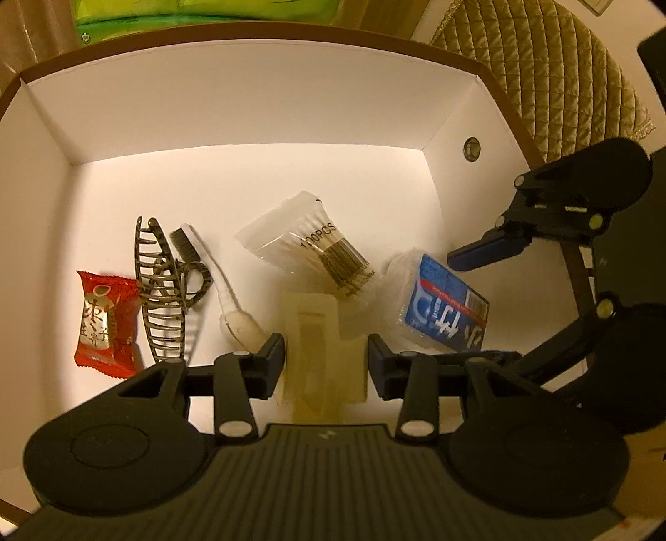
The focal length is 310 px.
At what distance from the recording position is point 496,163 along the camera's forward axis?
190mm

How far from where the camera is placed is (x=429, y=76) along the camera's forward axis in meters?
0.18

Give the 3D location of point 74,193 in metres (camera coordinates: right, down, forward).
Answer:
(-0.212, -0.061, 0.189)

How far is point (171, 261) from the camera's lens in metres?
0.14

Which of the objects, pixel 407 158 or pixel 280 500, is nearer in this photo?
pixel 280 500

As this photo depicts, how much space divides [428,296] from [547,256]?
0.08 meters

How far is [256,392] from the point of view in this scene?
0.339 feet

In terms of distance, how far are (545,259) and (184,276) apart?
0.23 m

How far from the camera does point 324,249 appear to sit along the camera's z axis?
0.19 meters

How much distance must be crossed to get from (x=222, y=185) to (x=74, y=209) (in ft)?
0.43

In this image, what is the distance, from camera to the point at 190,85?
0.539ft

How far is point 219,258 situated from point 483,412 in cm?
18.6

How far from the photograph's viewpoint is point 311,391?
0.14 metres

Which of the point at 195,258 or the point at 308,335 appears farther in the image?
the point at 195,258

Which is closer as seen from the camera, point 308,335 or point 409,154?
point 308,335

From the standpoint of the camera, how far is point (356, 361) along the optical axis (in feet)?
0.46

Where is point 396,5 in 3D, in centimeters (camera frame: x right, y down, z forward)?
(13.5, -52.4, 44.6)
